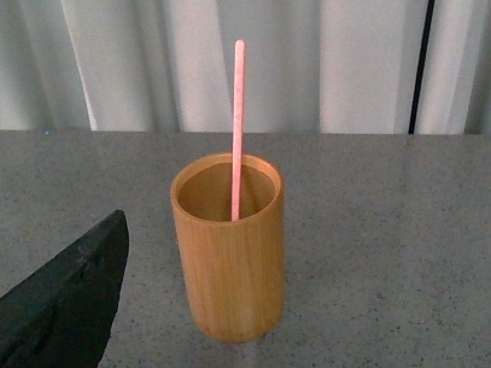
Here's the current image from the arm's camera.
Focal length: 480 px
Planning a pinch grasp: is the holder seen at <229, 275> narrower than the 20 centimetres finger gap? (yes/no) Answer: yes
